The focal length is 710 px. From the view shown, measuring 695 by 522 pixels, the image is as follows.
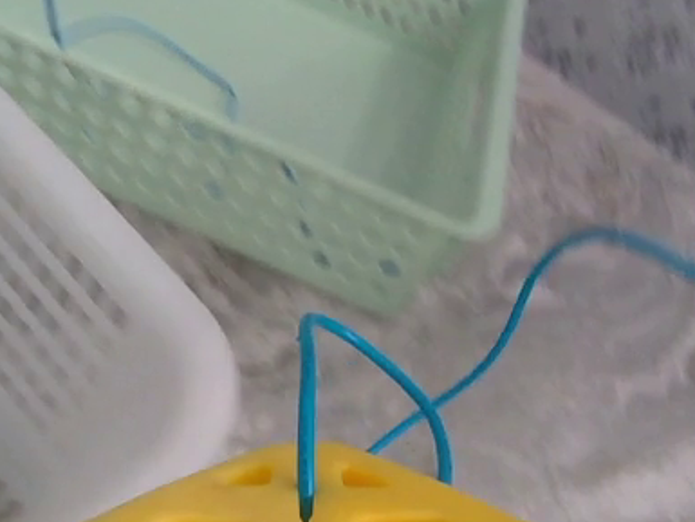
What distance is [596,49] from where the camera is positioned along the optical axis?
2.007ft

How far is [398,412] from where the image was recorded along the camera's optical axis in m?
0.325

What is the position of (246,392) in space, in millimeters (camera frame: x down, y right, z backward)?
(56, -43, -303)

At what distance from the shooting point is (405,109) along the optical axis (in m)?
0.466

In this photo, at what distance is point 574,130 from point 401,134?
0.154 metres

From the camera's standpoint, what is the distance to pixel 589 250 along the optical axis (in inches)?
17.52

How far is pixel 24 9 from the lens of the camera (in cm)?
39.4

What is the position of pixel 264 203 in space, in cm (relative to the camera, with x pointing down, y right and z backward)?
(-2.6, -3.7, -30.9)

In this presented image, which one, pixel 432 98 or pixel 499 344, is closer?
pixel 499 344

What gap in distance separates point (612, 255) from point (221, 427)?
1.112 feet

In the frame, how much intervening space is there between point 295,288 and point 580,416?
0.154 metres

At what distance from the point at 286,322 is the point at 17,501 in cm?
13.7

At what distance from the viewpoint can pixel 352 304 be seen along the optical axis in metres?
0.349

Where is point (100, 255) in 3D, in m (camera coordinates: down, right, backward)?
(-0.002, -0.070, -0.197)

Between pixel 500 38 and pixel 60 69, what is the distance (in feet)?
0.807

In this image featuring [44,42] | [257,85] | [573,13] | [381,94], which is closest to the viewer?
[44,42]

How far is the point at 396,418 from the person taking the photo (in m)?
0.323

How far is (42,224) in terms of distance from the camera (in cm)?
20.8

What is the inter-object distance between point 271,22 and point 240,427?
29.2 centimetres

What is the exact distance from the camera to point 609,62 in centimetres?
61.2

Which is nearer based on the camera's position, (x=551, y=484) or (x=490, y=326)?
(x=551, y=484)

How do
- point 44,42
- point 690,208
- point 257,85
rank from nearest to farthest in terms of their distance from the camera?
point 44,42 → point 257,85 → point 690,208
